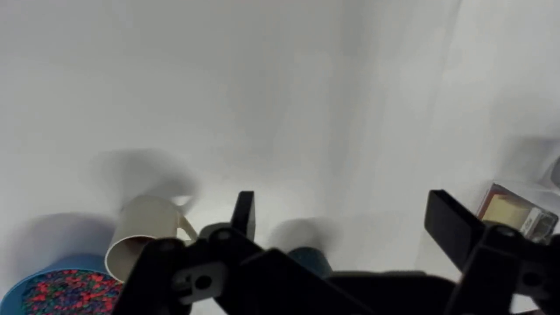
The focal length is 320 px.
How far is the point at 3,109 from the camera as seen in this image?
382mm

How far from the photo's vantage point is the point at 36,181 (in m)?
0.425

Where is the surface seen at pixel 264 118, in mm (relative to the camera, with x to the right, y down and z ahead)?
(-25, -59, 463)

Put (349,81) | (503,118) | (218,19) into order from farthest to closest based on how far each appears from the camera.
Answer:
(503,118) → (349,81) → (218,19)

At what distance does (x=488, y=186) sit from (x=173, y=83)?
1.997 feet

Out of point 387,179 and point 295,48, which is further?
point 387,179

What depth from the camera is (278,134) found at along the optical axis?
47.9 centimetres

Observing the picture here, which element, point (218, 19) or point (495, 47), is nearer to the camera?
point (218, 19)

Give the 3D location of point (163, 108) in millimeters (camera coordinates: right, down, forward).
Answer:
(-156, -67, 424)

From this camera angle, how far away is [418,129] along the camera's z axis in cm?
53.7

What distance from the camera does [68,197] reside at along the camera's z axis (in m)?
0.444

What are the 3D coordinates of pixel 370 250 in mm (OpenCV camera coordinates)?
(174, 179, 629)

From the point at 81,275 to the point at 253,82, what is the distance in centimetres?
36.7

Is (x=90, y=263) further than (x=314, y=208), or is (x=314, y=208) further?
(x=314, y=208)

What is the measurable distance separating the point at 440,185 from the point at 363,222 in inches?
6.34

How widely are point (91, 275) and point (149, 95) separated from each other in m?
0.270

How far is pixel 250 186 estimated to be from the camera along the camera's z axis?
0.504 meters

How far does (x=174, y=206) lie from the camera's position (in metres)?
0.483

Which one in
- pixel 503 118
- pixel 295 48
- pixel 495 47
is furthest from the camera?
pixel 503 118

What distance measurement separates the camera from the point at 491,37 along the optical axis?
49.4 centimetres

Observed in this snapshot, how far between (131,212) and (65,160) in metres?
0.110

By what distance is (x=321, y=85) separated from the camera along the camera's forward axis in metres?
0.462

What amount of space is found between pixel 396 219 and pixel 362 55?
0.322 m
